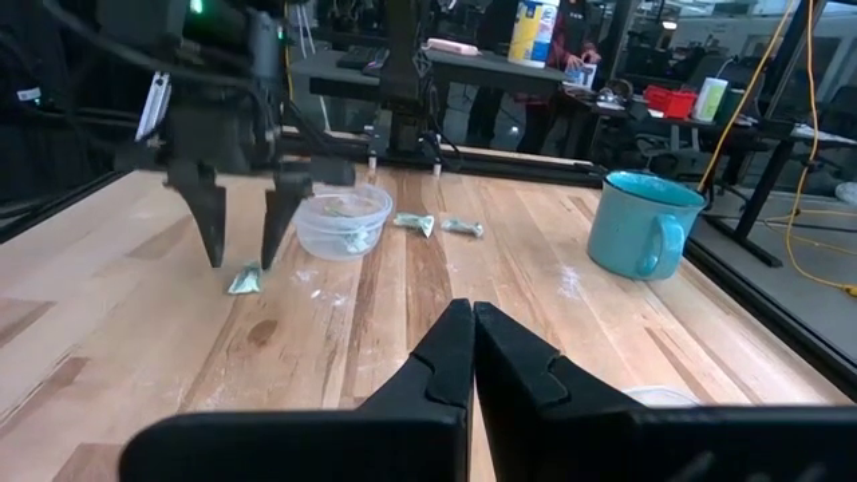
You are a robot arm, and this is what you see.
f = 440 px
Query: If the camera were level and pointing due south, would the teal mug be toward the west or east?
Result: west
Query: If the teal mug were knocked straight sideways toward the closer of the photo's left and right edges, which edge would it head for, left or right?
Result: right
